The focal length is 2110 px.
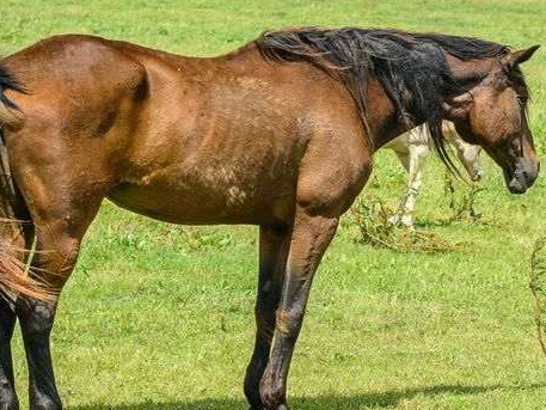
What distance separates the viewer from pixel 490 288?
18429mm

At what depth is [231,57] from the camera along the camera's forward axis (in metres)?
12.0

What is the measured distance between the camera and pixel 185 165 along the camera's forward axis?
11.1 metres

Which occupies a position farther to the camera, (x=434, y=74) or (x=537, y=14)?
(x=537, y=14)

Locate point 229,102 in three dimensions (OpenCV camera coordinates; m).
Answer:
(-0.23, -0.56, 11.46)

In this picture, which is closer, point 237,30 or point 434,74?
point 434,74

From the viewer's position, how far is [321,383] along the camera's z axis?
13831 millimetres

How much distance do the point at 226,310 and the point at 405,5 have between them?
57497 mm

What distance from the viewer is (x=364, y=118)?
12.2 meters

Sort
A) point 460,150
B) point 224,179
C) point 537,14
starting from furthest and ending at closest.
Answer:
point 537,14 > point 460,150 > point 224,179

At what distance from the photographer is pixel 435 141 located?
519 inches

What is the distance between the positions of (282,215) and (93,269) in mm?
6470

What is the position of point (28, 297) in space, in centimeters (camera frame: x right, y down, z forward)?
(-122, 46, 1057)

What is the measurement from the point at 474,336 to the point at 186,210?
5.12 meters

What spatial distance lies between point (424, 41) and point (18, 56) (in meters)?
3.21

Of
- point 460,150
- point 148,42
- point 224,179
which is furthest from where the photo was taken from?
point 148,42

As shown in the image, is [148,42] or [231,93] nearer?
[231,93]

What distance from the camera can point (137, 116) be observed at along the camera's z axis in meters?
10.8

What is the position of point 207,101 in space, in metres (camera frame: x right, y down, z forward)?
(-0.35, -0.56, 11.29)

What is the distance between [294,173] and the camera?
11780 mm

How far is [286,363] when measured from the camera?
1197 cm

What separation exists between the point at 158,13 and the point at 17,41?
17.5m

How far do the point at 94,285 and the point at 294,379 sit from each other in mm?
3820
